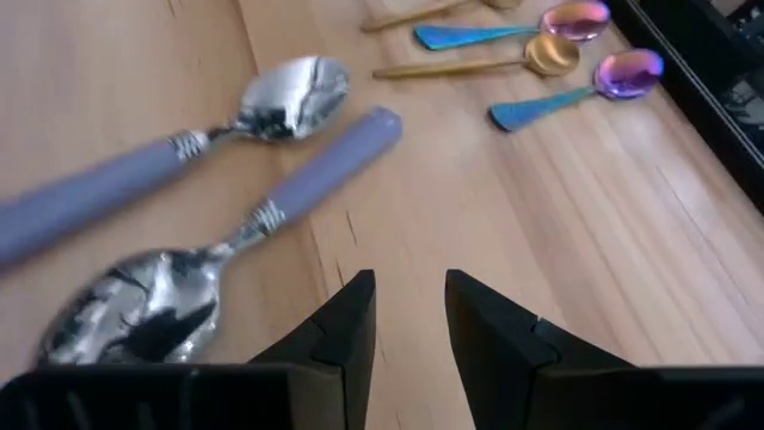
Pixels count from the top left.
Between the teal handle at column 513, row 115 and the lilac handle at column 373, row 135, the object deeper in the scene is the teal handle.
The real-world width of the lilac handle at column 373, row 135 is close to 1.5 centimetres.
